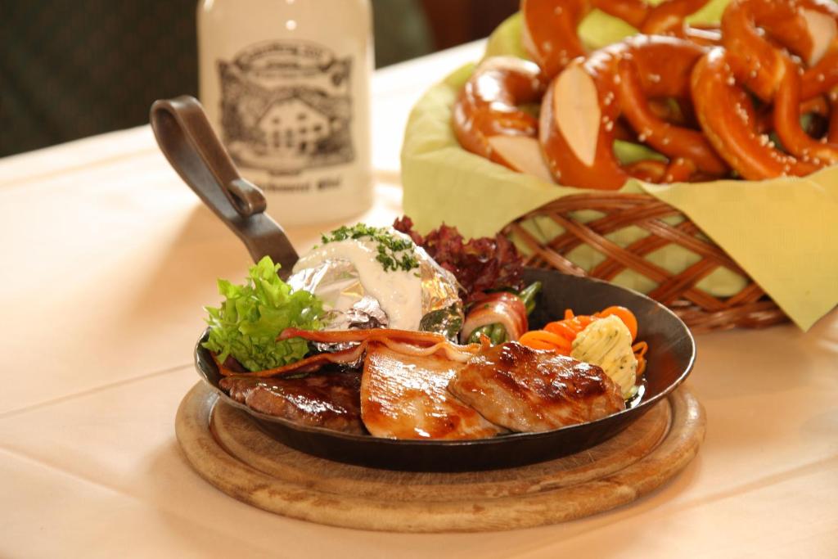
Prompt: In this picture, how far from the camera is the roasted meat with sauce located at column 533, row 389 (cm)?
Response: 72.2 cm

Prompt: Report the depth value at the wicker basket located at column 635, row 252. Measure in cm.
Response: 91.2 cm

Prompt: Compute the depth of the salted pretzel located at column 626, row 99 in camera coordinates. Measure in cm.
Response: 99.5 cm

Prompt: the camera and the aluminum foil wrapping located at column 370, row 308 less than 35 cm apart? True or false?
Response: false

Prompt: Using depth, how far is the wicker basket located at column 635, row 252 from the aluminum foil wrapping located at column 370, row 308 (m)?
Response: 0.177 m

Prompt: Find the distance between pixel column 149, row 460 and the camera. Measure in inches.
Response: 30.5 in

